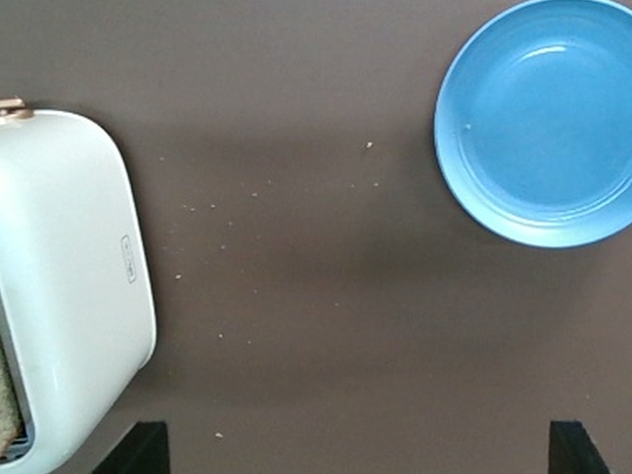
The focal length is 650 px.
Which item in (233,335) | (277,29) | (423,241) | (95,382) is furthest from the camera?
(233,335)

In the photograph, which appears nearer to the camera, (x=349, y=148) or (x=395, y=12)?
(x=395, y=12)

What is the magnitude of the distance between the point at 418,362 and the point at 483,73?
0.26 m

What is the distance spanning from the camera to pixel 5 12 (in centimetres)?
51.1

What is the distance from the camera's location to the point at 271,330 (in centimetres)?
57.8

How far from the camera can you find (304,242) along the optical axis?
0.55 metres

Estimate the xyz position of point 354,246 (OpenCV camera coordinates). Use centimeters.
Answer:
(3.3, 0.7, 54.5)

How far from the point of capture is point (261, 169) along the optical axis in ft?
1.74

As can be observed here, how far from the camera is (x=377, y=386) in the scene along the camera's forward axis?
1.925ft

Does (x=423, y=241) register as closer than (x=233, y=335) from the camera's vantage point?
Yes

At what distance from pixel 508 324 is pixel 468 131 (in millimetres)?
177

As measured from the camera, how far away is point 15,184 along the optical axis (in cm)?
40.0

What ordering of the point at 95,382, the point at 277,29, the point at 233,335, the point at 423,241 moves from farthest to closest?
the point at 233,335 > the point at 423,241 > the point at 277,29 > the point at 95,382

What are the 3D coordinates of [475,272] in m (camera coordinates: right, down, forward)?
(0.137, 0.031, 0.542)

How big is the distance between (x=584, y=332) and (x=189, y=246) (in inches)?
13.78

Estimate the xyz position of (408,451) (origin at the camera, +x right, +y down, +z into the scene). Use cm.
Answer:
(8.8, 19.9, 60.6)

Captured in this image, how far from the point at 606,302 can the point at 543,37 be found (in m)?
0.24

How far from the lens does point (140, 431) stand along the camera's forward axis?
0.15 metres

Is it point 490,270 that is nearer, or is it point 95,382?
point 95,382

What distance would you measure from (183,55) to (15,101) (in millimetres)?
123

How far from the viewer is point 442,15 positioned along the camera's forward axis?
0.47 meters

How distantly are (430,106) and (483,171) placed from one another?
0.07m

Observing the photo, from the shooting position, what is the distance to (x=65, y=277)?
430mm
